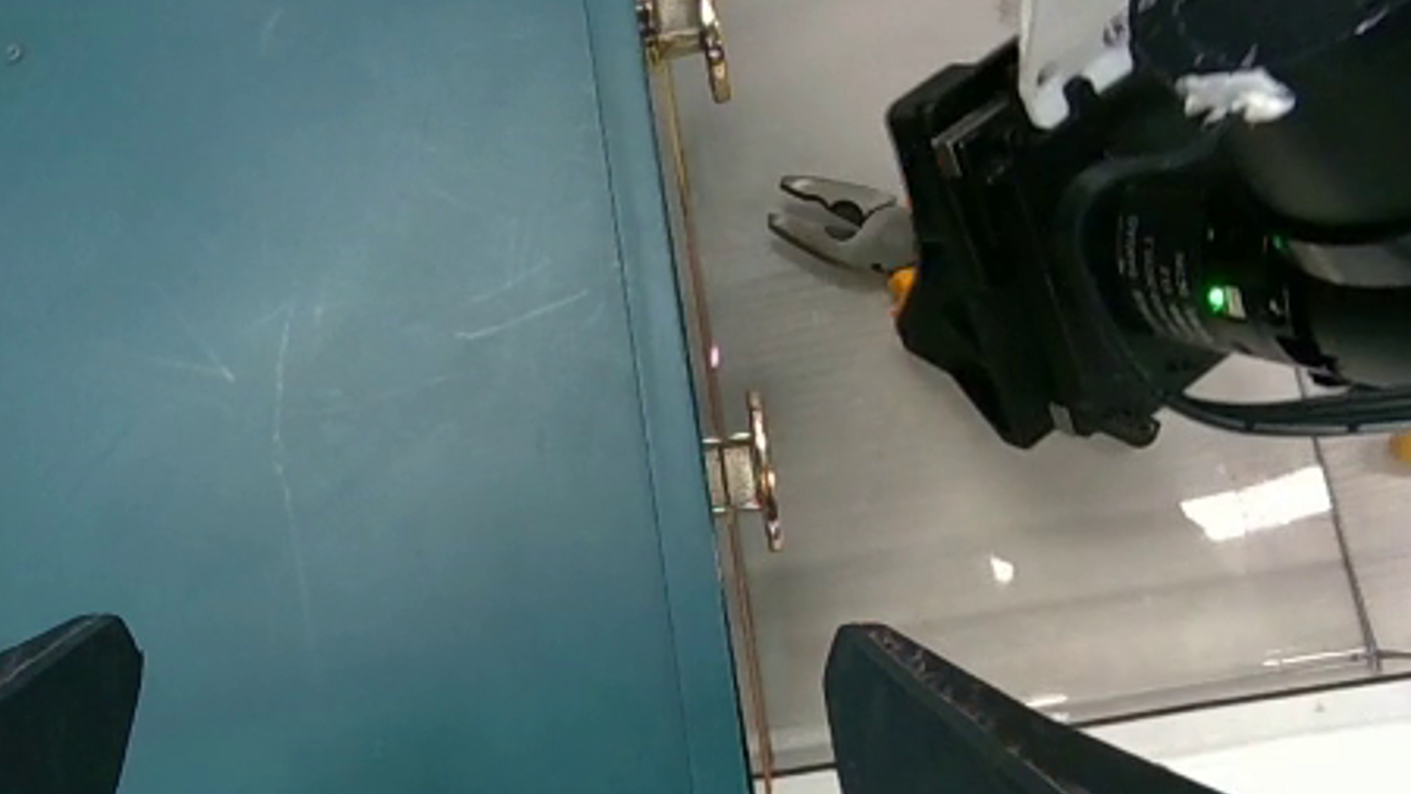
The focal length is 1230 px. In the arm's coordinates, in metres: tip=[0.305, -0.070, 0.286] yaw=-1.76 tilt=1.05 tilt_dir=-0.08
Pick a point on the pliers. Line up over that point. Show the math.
Pliers: at (860, 233)
Where the gripper would land: (537, 656)
Error right in the image ~ 0.071 m
Error up in the image ~ 0.146 m
Image right, in the arm's axes = (cos(yaw), sin(yaw)) = (cos(-1.76), sin(-1.76)) = (-0.188, -0.982)
Image up, in the arm's axes = (-sin(yaw), cos(yaw)) = (0.982, -0.188)
Move = error right * image right + error up * image up = 0.071 * (-0.188, -0.982) + 0.146 * (0.982, -0.188) = (0.130, -0.097) m
New position = tip + move = (0.305, -0.070) + (0.130, -0.097) = (0.435, -0.167) m
Distance to move = sqrt(0.130**2 + (-0.097)**2) = 0.162 m
Lined up before the move (within 0.02 m)? 0.162 >= 0.02, so no
